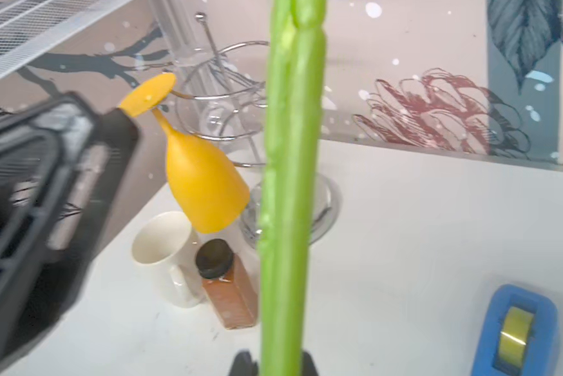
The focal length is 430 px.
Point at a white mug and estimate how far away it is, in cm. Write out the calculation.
Location: (166, 234)
Endpoints: (149, 221), (201, 300)
Size in pixels = sqrt((201 - 149)**2 + (300 - 221)**2) = 95 px
Physical size ~ 11.7 cm
Distance = focal length * physical size / size in pixels = 430 * 11.7 / 95 = 53.0 cm
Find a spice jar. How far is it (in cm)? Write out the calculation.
Location: (226, 280)
Endpoints: (207, 241), (246, 327)
Size in pixels = sqrt((246 - 207)**2 + (327 - 241)**2) = 94 px
Physical size ~ 11.1 cm
Distance = focal length * physical size / size in pixels = 430 * 11.1 / 94 = 50.8 cm
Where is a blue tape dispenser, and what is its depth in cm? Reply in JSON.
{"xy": [518, 347], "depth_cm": 37.1}
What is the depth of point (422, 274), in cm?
51.3
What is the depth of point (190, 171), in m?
0.488
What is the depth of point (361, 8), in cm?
64.9
